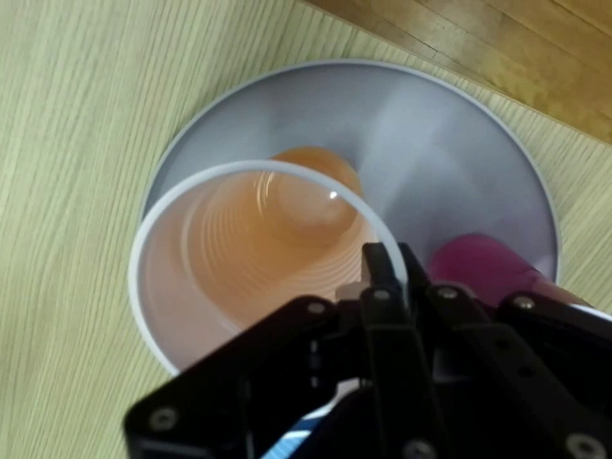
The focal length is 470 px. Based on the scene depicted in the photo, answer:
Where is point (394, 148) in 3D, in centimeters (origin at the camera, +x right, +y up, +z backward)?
(5.3, 4.9, -28.2)

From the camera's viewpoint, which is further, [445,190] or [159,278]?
[445,190]

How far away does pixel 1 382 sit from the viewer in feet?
1.216

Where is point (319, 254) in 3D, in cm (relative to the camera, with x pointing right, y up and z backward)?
(0.7, -1.3, -24.2)

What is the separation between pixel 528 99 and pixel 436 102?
2.632 feet

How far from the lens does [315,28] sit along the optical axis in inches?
10.47

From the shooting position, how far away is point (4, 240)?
0.330 meters

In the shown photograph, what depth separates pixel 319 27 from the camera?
0.266 metres

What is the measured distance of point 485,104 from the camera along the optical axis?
268 millimetres

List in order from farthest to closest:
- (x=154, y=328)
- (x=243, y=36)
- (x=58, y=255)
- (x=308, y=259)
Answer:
(x=58, y=255) > (x=243, y=36) > (x=308, y=259) > (x=154, y=328)

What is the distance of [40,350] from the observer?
357 mm

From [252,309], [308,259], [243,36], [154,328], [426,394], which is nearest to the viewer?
[426,394]

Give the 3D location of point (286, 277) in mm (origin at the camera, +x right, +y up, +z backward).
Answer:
(-9, -23, -222)

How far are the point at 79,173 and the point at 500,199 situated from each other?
270 mm

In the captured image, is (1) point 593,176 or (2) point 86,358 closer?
(1) point 593,176

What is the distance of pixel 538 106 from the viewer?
95.4 cm

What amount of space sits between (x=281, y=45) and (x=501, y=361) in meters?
0.229

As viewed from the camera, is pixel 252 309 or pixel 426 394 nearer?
pixel 426 394

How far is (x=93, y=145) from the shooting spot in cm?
30.2

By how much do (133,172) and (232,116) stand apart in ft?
0.256

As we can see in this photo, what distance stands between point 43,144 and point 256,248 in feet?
0.592

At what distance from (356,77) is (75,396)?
320 millimetres

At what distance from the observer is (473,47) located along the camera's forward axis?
3.042 ft
